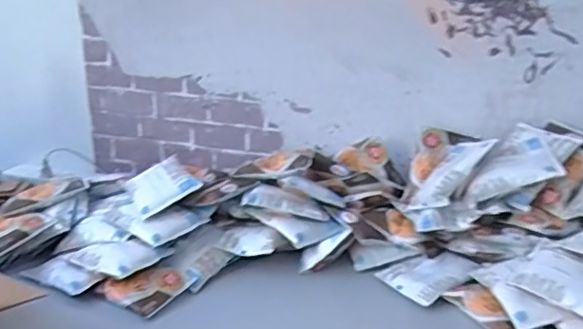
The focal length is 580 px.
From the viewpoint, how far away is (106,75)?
3.537ft

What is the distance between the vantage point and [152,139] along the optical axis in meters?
1.10

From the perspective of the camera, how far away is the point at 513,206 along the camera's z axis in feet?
2.54

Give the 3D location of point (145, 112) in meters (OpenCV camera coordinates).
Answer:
(-0.276, -0.098, 1.080)

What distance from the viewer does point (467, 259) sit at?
799 millimetres

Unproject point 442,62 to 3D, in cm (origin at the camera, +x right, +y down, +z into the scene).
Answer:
(22.8, -15.4, 87.5)

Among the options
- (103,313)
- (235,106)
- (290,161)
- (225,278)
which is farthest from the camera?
(235,106)

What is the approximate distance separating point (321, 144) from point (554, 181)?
364 millimetres

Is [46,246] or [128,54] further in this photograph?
[128,54]

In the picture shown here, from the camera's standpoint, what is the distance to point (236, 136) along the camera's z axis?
1.04 meters

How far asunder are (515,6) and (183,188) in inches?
21.14

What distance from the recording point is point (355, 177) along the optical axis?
87.3cm

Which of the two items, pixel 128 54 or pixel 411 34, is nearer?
pixel 411 34

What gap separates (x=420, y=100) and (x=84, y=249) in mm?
551

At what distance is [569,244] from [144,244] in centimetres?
54.0

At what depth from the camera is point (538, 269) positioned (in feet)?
2.23

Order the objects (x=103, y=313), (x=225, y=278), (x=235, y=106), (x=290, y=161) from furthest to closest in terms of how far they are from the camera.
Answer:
(x=235, y=106) → (x=290, y=161) → (x=225, y=278) → (x=103, y=313)

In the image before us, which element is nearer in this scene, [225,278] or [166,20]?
[225,278]

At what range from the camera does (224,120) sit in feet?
3.40

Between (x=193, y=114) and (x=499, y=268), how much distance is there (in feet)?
1.93

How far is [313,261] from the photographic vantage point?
826mm

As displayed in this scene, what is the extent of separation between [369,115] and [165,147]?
0.40 metres

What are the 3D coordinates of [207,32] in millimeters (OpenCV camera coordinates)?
(-144, -226, 981)
